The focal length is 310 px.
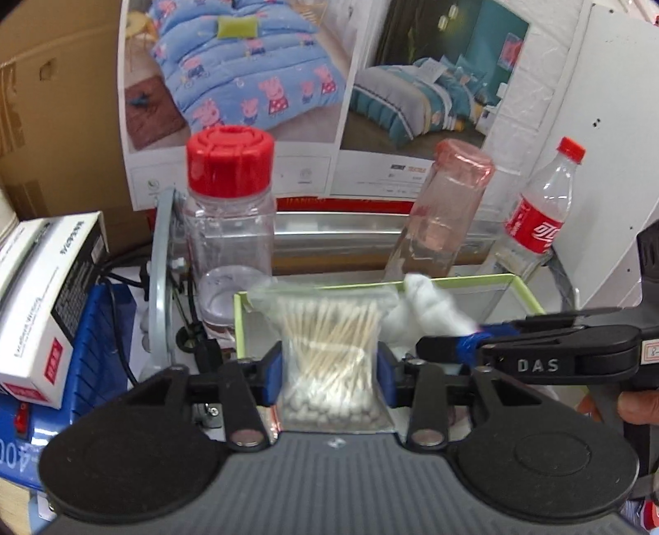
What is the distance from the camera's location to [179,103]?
0.201m

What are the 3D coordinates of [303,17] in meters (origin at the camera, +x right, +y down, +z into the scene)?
(-0.029, -0.211, 0.186)

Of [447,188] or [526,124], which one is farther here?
[526,124]

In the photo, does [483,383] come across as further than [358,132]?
No

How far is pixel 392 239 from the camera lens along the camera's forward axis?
0.996ft

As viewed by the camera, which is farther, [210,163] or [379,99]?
[379,99]

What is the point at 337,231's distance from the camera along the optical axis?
0.940 feet

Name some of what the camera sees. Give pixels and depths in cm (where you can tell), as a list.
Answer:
- white carton (37, 305)
- green box (527, 294): 27.5 cm
- blue machine (99, 350): 17.4 cm
- sock (429, 305)
- red-label bottle (536, 218): 26.8 cm
- pink-capped bottle (445, 209): 24.2 cm

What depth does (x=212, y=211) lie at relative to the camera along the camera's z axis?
0.581ft

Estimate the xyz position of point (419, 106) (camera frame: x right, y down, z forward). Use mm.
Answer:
(84, -177, 282)

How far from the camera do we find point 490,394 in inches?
2.96

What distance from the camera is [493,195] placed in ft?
1.396

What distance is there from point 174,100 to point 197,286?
0.158 m

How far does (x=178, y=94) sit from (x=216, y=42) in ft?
0.176

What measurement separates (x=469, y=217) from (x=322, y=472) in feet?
0.808

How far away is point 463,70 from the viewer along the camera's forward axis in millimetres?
259

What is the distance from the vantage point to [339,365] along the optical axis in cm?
13.2

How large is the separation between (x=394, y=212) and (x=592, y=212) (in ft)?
0.927
